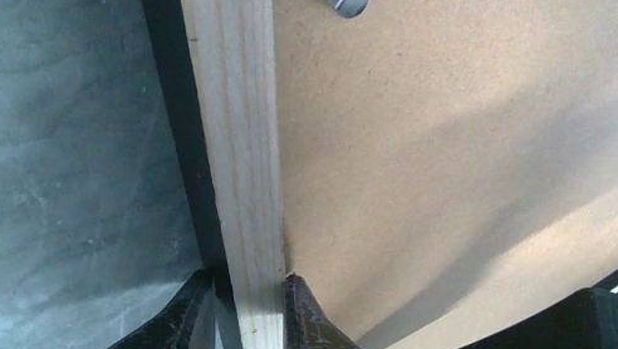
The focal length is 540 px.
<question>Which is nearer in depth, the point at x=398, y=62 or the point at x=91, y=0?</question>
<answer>The point at x=91, y=0</answer>
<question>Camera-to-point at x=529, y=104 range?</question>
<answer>Approximately 19.0 centimetres</answer>
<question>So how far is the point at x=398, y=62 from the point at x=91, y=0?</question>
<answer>Approximately 7.7 centimetres</answer>
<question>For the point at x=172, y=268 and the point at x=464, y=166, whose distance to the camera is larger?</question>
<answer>The point at x=464, y=166</answer>
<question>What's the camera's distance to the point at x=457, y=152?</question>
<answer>Approximately 18.2 centimetres</answer>
